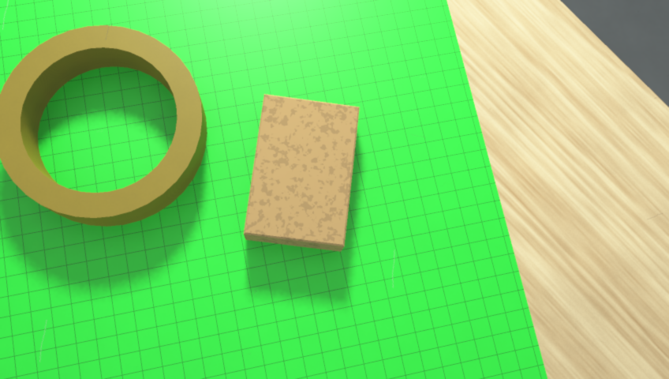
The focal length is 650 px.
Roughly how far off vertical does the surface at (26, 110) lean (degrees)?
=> 0
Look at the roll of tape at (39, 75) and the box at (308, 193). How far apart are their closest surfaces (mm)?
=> 28
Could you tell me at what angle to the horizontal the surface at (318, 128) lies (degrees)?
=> 0
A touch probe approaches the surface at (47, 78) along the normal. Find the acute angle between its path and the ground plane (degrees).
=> 0
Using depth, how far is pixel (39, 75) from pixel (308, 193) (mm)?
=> 147
